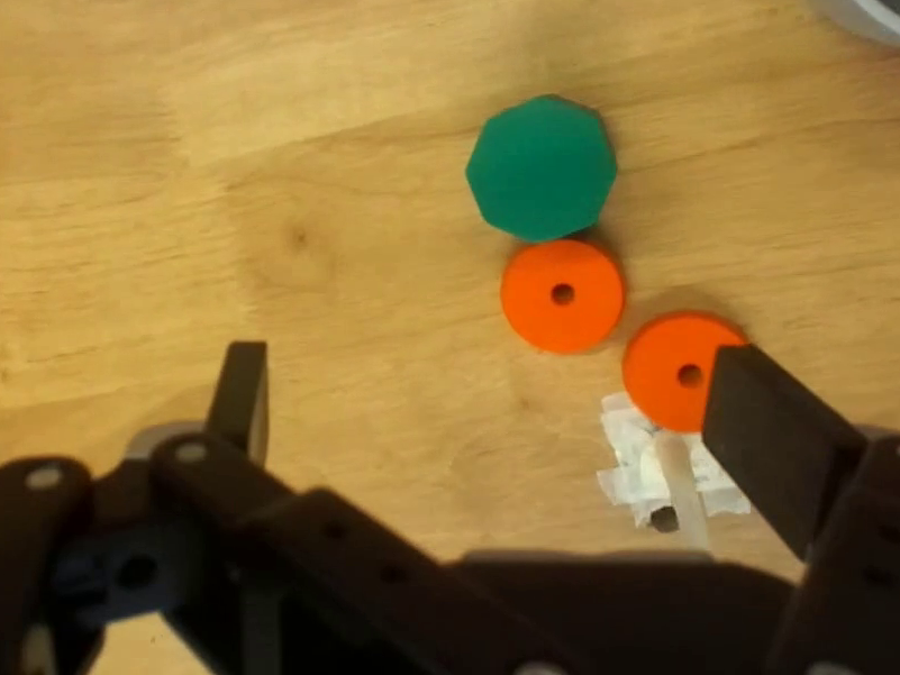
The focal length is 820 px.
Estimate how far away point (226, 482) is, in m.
0.107
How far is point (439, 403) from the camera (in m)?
0.282
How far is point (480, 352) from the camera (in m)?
0.274
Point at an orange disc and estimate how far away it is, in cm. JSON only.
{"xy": [560, 292], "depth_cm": 25.7}
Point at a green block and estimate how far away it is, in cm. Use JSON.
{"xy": [539, 163], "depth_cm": 21.8}
